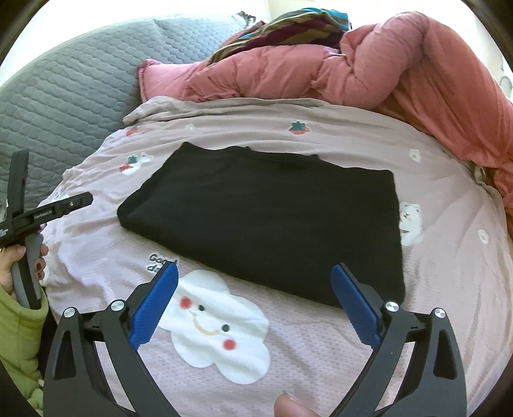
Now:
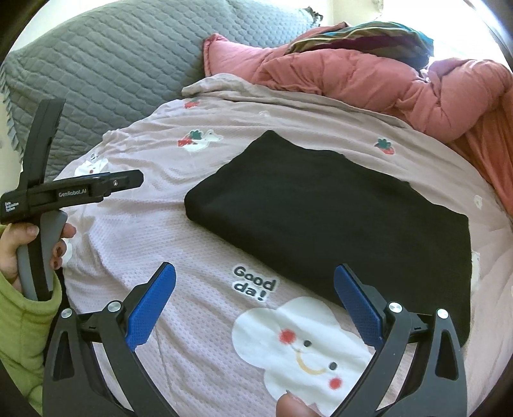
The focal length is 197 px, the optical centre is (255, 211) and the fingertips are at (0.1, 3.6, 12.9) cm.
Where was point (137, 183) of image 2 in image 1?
[87, 203]
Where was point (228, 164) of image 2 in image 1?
[149, 179]
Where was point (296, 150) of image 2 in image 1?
[205, 153]
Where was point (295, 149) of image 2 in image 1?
[204, 153]
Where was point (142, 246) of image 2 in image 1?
[93, 254]
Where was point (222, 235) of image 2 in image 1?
[146, 235]
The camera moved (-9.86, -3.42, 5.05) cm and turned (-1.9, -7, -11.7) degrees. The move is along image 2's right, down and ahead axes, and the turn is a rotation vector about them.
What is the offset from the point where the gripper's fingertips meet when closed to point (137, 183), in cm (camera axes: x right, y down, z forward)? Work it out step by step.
Match in image 1: (87, 203)
Lens distortion: too large to triangulate
Estimated depth ~ 17.7 cm
Right of the camera ~ -12.2 cm
Down from the camera ~ -2.9 cm
Offset = (right, down, depth) - fingertips = (-12.2, -2.9, 17.7) - (0.1, 3.6, 12.9) = (-12.3, -6.5, 4.8) cm
Between the fingers? no
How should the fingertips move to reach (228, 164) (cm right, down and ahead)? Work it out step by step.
Match in image 1: (149, 179)
Lens distortion: too large to triangulate
Estimated depth ~ 30.1 cm
Right of the camera = (x - centre x) * depth / focal length = (228 - 255) * 30.1 / 197 = -4.1 cm
Down from the camera = (y - centre y) * depth / focal length = (164 - 211) * 30.1 / 197 = -7.2 cm
Offset = (right, down, depth) - fingertips = (-4.1, -7.2, 30.1) - (0.1, 3.6, 12.9) = (-4.2, -10.8, 17.2) cm
Between the fingers? no
